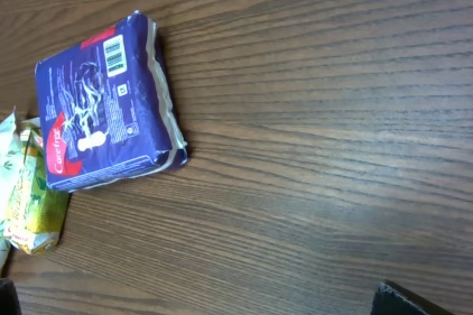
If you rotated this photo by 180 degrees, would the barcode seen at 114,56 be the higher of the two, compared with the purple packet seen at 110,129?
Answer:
No
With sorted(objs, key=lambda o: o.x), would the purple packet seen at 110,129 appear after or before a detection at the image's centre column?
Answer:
Before
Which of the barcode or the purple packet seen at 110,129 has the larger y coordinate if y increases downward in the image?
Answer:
The purple packet
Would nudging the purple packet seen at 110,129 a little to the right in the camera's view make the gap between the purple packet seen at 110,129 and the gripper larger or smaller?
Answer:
Smaller
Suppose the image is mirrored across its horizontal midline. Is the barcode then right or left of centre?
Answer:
Left
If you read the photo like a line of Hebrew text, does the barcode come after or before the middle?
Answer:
After
